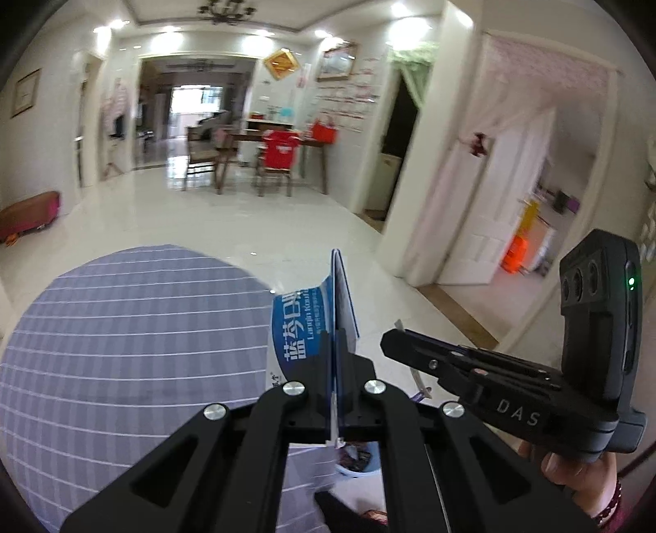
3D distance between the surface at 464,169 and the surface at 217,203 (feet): 8.1
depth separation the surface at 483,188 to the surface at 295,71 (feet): 6.6
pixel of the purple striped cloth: 123,347
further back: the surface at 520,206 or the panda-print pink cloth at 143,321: not in frame
